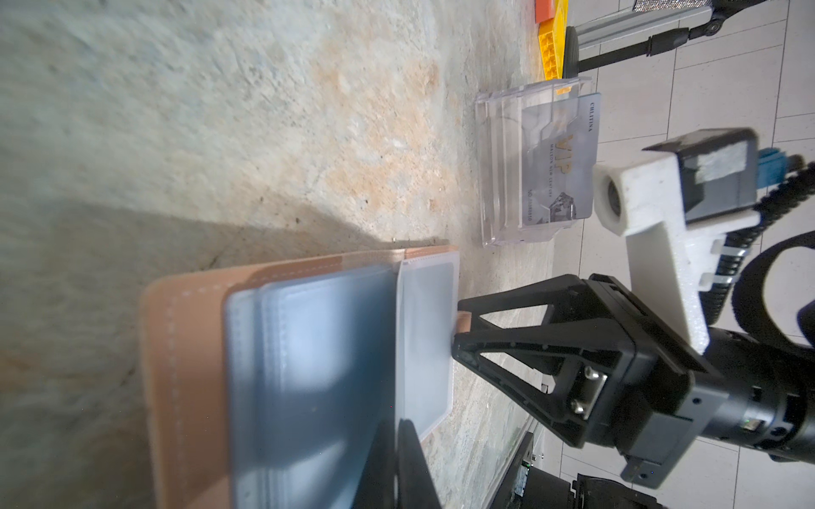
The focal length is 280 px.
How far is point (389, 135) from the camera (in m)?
0.119
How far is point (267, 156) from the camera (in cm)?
7.7
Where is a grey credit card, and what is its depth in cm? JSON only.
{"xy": [558, 142], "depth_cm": 21.9}
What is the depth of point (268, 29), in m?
0.075
